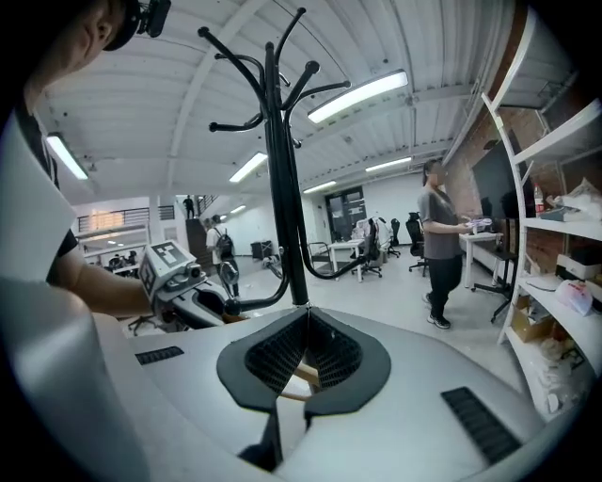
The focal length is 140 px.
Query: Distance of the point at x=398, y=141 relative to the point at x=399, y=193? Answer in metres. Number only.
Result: 2.04
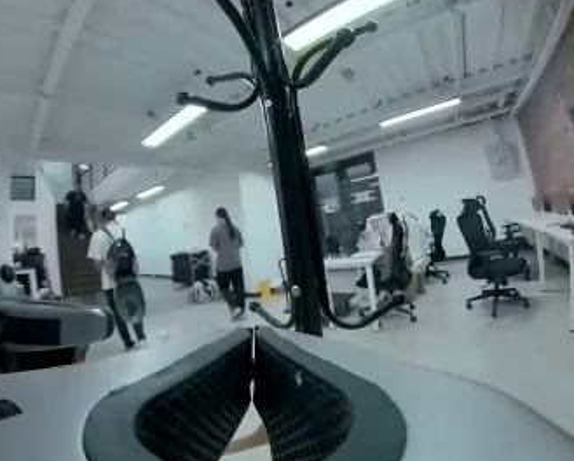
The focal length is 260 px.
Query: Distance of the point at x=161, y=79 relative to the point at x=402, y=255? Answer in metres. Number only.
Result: 3.25
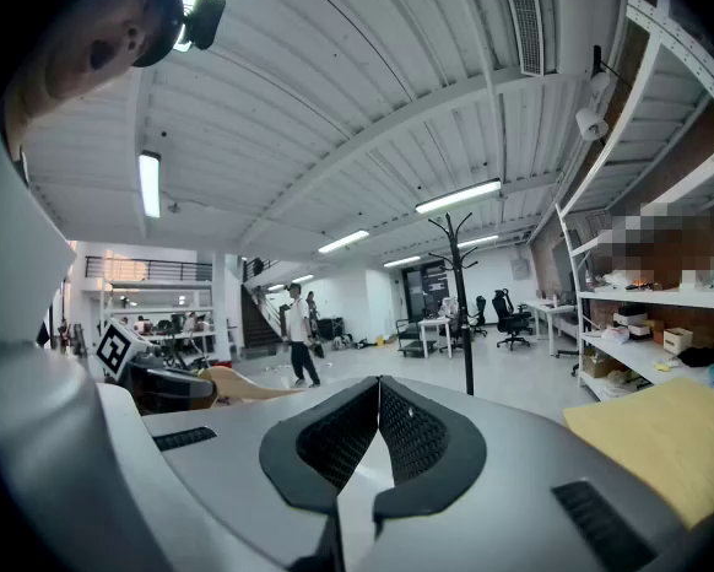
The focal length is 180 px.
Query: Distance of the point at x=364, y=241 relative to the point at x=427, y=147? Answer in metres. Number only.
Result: 2.56
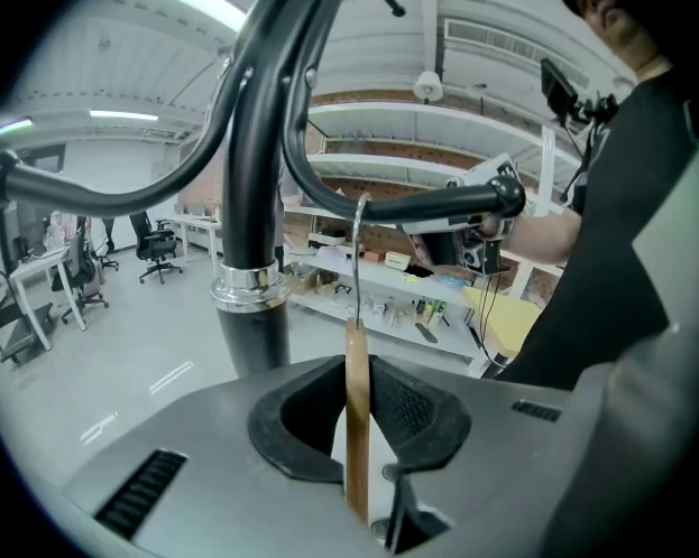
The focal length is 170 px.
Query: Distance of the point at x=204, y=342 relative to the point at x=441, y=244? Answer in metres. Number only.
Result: 1.68
